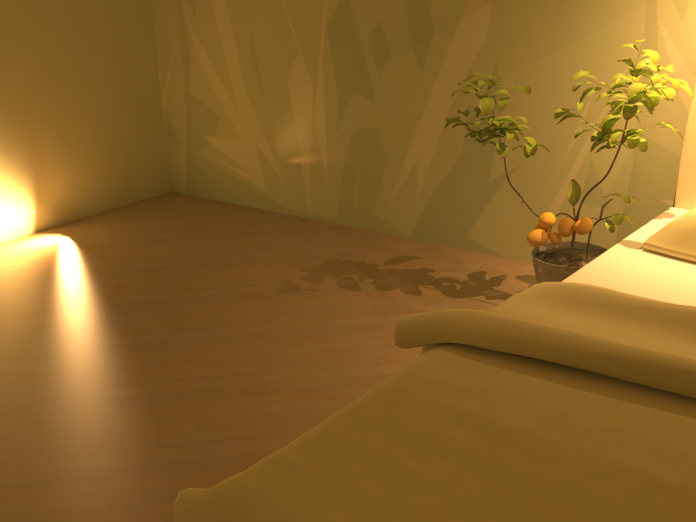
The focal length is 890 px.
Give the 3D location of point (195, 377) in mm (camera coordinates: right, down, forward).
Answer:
(-481, 368, 2802)

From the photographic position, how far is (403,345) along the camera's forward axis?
2.04 metres

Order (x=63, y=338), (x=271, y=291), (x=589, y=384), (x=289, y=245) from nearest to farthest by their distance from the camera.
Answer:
(x=589, y=384) < (x=63, y=338) < (x=271, y=291) < (x=289, y=245)

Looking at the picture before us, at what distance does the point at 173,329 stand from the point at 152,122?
194cm

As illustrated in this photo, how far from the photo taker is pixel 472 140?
3666 mm

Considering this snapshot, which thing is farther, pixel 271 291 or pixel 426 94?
pixel 426 94

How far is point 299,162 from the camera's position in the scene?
4299 millimetres

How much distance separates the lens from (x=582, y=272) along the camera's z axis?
248 cm

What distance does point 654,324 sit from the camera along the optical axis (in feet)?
6.65

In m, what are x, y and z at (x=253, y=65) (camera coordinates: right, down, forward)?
(-0.46, -0.95, 4.30)

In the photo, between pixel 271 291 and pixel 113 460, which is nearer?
pixel 113 460

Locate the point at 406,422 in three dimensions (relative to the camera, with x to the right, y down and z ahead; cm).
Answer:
(11, 30, 167)

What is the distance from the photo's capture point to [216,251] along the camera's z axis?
3945 mm

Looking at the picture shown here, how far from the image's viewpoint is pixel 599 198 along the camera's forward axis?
3.40 metres

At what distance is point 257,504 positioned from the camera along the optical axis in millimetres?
1440

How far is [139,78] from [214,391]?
2.47 metres

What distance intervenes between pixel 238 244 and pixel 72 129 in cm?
111

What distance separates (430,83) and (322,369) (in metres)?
1.46

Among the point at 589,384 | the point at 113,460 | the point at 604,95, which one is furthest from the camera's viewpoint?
the point at 604,95

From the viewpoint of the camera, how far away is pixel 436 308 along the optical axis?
10.7 ft

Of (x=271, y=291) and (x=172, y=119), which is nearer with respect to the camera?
(x=271, y=291)

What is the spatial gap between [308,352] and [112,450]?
2.53ft

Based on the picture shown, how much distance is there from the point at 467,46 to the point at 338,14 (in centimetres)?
66
